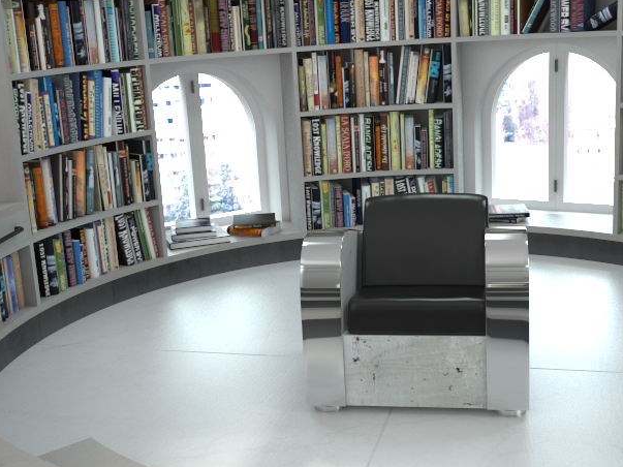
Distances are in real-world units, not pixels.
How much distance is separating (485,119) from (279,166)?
4.42 feet

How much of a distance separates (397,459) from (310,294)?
666 millimetres

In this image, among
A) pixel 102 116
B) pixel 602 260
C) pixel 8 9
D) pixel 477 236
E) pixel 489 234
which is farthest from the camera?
pixel 602 260

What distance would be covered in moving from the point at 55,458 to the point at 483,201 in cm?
194

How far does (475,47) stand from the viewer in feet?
18.5

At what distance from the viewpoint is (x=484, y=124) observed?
5.88m

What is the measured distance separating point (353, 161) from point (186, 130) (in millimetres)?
8729

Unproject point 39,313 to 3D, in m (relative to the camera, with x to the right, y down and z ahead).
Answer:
(-1.32, 0.39, 4.43)

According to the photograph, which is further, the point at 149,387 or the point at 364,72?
the point at 364,72

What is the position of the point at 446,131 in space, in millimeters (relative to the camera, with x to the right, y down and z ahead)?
(808, -608, 5490)

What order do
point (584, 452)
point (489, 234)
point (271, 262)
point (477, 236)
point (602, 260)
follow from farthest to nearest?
point (271, 262)
point (602, 260)
point (477, 236)
point (489, 234)
point (584, 452)

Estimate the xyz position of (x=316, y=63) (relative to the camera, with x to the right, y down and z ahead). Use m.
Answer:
(0.03, -1.01, 5.43)

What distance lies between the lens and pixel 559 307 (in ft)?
14.8

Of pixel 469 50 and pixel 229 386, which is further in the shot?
pixel 469 50

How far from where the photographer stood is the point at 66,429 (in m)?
3.45

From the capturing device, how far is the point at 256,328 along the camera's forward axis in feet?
14.6

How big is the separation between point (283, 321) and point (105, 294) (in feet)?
3.41

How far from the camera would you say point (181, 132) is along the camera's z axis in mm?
23604

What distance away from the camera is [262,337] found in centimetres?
432

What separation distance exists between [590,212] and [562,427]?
2.68 metres

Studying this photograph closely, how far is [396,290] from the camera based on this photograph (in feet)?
11.7

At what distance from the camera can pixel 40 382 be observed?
3.92 meters

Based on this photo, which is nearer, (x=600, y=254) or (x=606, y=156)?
(x=600, y=254)
